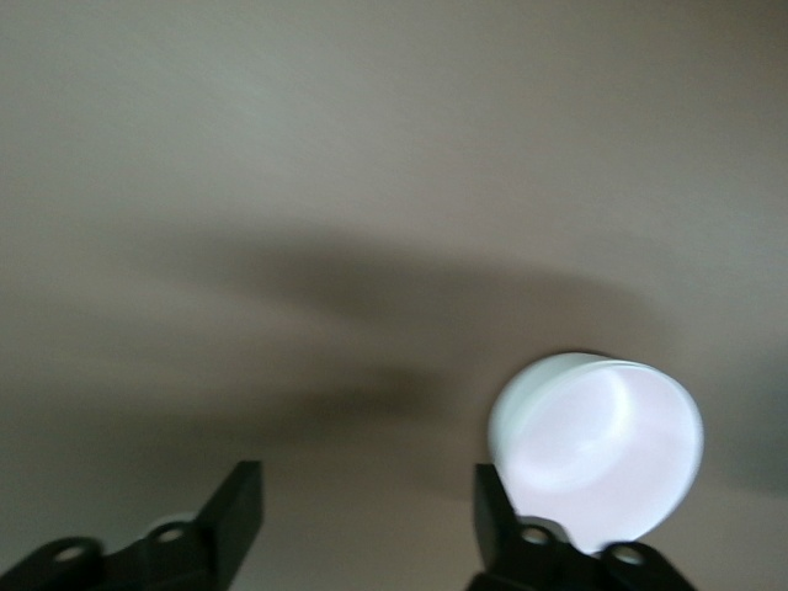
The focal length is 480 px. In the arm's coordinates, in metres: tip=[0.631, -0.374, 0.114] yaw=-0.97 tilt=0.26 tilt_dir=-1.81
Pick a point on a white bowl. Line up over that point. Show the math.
White bowl: pixel (597, 436)
Spot straight below the gripper: (343, 347)
Error right in the image ≈ 0.166 m
Error up in the image ≈ -0.074 m
Image right, in the arm's axes = (cos(yaw), sin(yaw)) = (cos(-0.97), sin(-0.97)) = (0.565, -0.825)
Image up, in the arm's axes = (-sin(yaw), cos(yaw)) = (0.825, 0.565)
Move = error right × image right + error up × image up = 0.166 × (0.565, -0.825) + (-0.074) × (0.825, 0.565) = (0.033, -0.179) m
Goal = tip + move = (0.631, -0.374) + (0.033, -0.179) = (0.664, -0.553) m
Length of the move = √(0.033² + (-0.179)²) = 0.182 m
Lined up before the move (within 0.02 m)? 0.182 ≥ 0.02, so no
